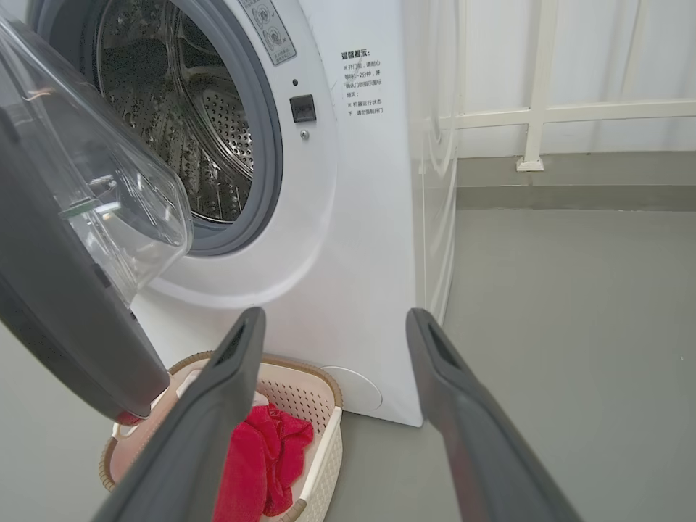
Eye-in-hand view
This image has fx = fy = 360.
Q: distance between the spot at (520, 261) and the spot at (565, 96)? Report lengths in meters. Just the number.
0.616
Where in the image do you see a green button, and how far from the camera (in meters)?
not in view
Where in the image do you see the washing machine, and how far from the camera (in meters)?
(353, 218), 0.397 m
